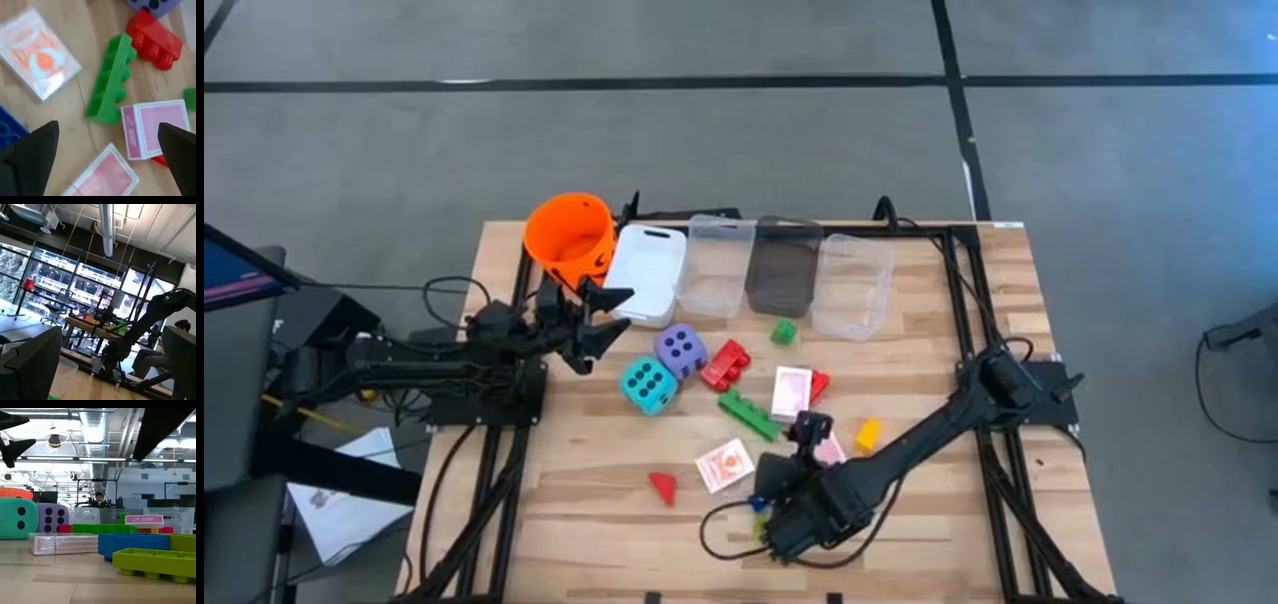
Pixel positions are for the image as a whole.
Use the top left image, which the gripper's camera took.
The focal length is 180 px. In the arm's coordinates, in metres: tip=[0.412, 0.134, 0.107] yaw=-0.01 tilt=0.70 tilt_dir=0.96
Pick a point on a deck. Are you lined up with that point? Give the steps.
Deck: at (32, 52)
Where the gripper would land if it went straight down: (59, 131)
Offset right in the picture ≈ -0.039 m
Offset up in the picture ≈ 0.087 m
Picture right, in the arm's axes = (cos(yaw), sin(yaw)) = (cos(-0.01), sin(-0.01)) = (1.000, -0.010)
Picture up, in the arm's axes = (-sin(yaw), cos(yaw)) = (0.010, 1.000)
Move = offset right × picture right + offset up × picture up = -0.039 × (1.000, -0.010) + 0.087 × (0.010, 1.000) = (-0.038, 0.087) m
Goal = tip + move = (0.412, 0.134) + (-0.038, 0.087) = (0.374, 0.221) m
Length of the move = √((-0.038)² + 0.087²) = 0.095 m
Lined up (within 0.02 m)? 0.095 ≥ 0.02, so no
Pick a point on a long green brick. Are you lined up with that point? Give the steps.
Long green brick: at (108, 76)
Where the gripper would land if it went straight down: (59, 131)
Offset right in the picture ≈ 0.055 m
Offset up in the picture ≈ 0.069 m
Picture right, in the arm's axes = (cos(yaw), sin(yaw)) = (cos(-0.01), sin(-0.01)) = (1.000, -0.010)
Picture up, in the arm's axes = (-sin(yaw), cos(yaw)) = (0.010, 1.000)
Move = offset right × picture right + offset up × picture up = 0.055 × (1.000, -0.010) + 0.069 × (0.010, 1.000) = (0.056, 0.068) m
Goal = tip + move = (0.412, 0.134) + (0.056, 0.068) = (0.468, 0.202) m
Length of the move = √(0.056² + 0.068²) = 0.088 m
Lined up (within 0.02 m)? 0.088 ≥ 0.02, so no
